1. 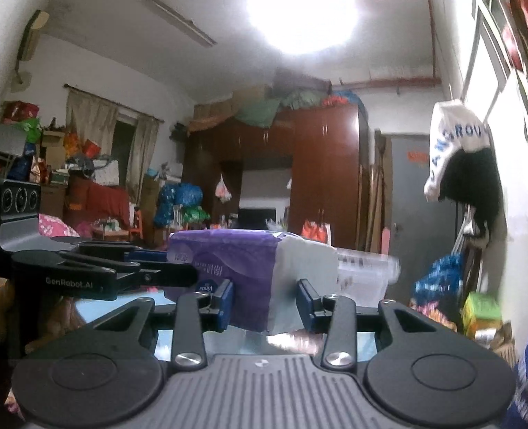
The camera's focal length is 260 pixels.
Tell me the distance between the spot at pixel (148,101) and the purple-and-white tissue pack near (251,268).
4.44 m
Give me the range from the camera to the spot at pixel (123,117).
3.37 m
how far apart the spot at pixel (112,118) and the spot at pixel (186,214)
1.92 m
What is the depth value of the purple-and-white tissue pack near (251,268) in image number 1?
0.13 m
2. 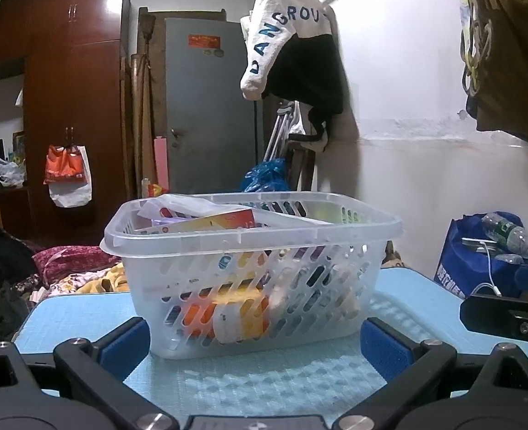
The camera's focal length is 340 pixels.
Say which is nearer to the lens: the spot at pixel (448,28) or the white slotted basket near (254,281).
the white slotted basket near (254,281)
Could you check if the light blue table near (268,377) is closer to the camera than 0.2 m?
no
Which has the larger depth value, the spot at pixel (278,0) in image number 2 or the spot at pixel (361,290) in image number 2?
the spot at pixel (278,0) in image number 2
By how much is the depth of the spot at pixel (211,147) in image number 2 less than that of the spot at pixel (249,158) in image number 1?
0.50 m
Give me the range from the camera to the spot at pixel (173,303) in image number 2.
0.28 m
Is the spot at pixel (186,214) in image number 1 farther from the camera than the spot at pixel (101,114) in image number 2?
yes
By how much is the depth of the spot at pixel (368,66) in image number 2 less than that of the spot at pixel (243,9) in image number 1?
0.97 m
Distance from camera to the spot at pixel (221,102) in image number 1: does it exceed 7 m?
no
